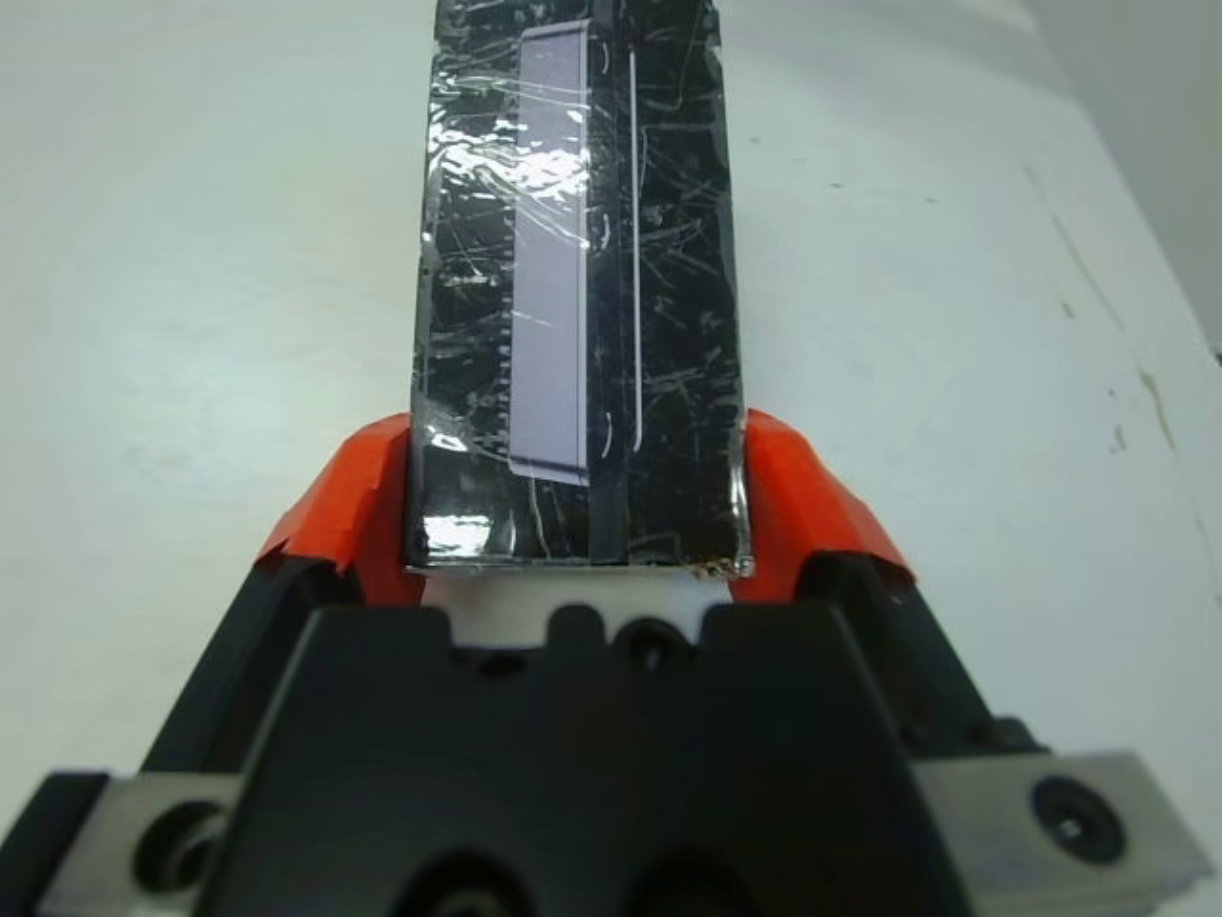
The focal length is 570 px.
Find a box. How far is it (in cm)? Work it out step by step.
Location: (579, 381)
Edge pixels: (419, 287), (734, 287)
Apparent size = 734 - 419 = 315 px
Physical size: about 6.2 cm
Distance from the camera = focal length * physical size / apparent size = 570 * 6.2 / 315 = 11.2 cm
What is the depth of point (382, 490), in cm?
9.7
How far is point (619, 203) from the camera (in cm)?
11.6
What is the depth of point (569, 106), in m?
0.120
